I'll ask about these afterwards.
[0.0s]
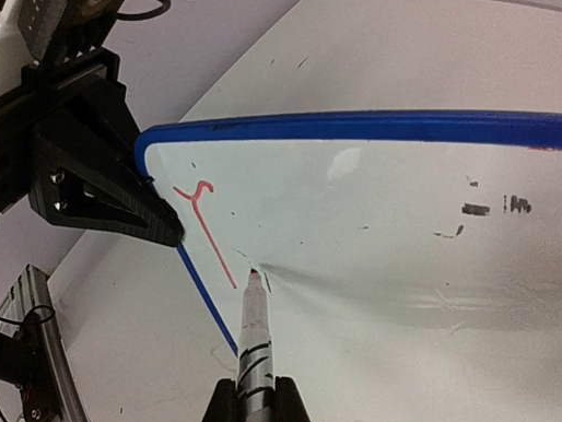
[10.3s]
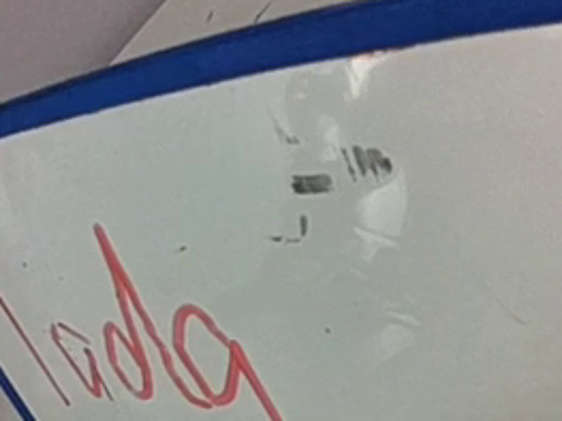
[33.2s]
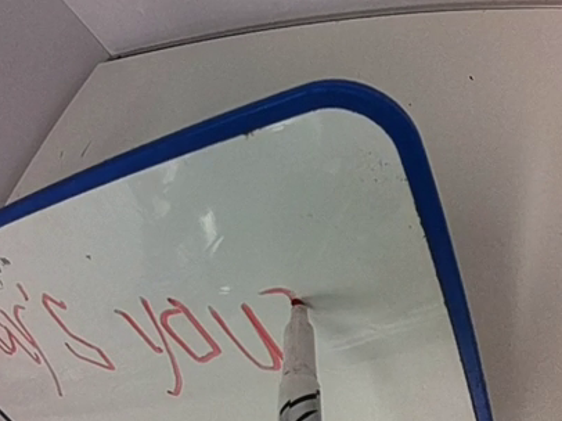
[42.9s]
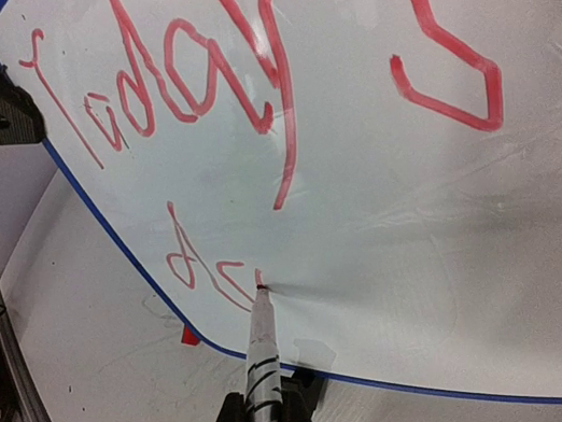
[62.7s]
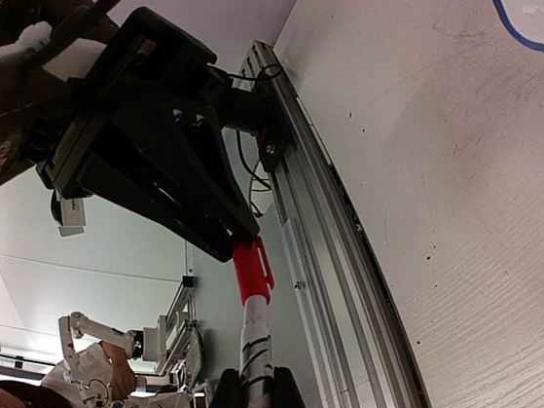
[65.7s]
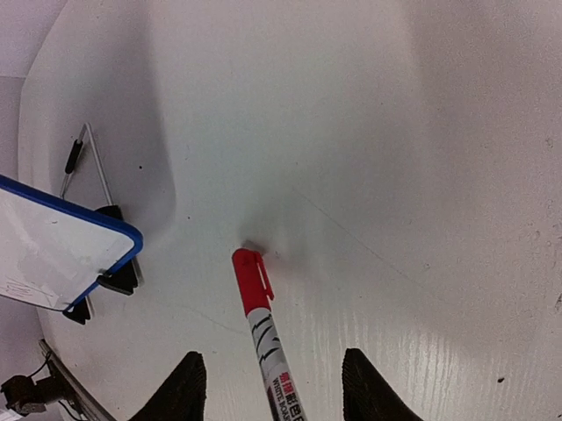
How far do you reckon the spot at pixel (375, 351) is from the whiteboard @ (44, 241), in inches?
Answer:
8.1 inches
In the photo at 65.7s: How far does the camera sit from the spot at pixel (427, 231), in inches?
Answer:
4.3 inches
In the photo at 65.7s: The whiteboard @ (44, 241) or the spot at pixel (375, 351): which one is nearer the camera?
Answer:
the spot at pixel (375, 351)
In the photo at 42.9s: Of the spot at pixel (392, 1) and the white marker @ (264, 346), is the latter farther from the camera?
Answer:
yes
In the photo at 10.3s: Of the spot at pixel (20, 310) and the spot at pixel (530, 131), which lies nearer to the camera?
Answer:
the spot at pixel (530, 131)
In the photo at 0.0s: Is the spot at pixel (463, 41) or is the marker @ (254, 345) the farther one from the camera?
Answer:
the spot at pixel (463, 41)
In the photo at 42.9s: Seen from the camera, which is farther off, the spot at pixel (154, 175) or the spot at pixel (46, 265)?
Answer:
the spot at pixel (46, 265)
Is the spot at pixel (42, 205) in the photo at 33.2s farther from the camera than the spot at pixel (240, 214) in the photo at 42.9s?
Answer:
yes
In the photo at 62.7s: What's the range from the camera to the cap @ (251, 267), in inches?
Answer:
5.3 inches
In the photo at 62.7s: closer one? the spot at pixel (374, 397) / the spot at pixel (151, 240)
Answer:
the spot at pixel (374, 397)
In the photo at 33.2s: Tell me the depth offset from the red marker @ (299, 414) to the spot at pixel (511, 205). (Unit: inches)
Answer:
7.8 inches
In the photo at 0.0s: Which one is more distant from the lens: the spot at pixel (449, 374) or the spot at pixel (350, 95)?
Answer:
the spot at pixel (350, 95)
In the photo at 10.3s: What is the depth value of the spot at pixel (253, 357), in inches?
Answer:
4.9 inches
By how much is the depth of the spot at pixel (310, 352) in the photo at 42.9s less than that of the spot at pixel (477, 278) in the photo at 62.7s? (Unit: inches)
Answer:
1.0 inches
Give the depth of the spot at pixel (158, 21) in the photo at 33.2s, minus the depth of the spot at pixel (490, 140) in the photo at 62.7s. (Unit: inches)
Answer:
19.4 inches
